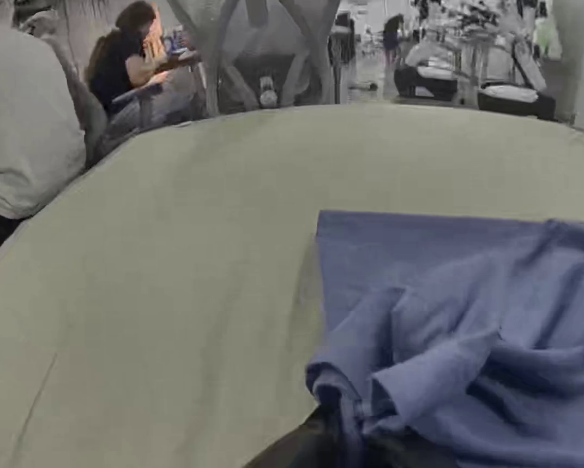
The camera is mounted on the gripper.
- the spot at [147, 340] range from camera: 9.7 inches.
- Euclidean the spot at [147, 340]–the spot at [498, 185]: 18.7 inches.
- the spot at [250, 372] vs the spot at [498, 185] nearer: The spot at [250, 372].
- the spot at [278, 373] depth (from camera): 8.0 inches.
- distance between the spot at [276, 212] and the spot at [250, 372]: 8.6 inches.
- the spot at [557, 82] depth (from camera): 83.5 inches.
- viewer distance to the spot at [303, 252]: 12.2 inches.
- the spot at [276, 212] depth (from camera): 15.2 inches.
